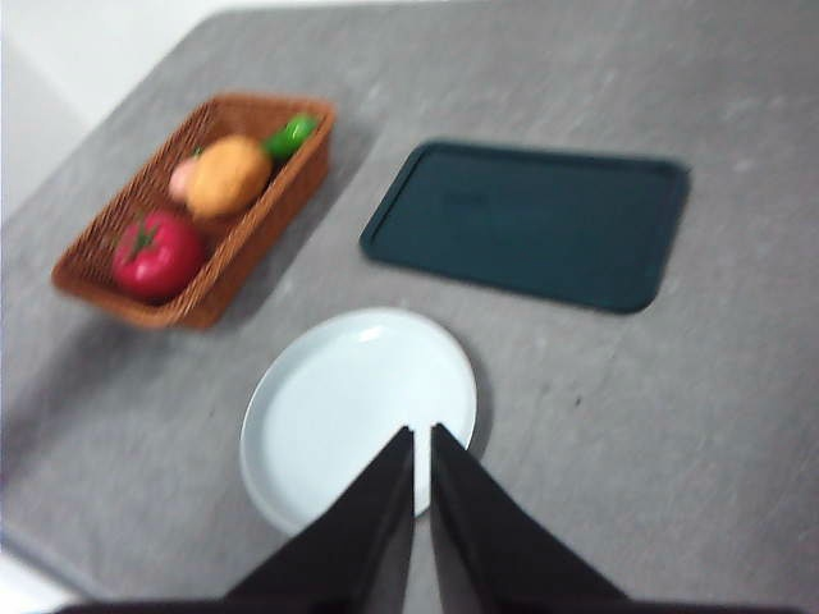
Should the camera pan right to bring the glossy red tomato at (158, 253) to the centre of the shot?
no

After turning this image 90 degrees to the right, is the glossy red tomato at (158, 253) in the top or bottom half?
top

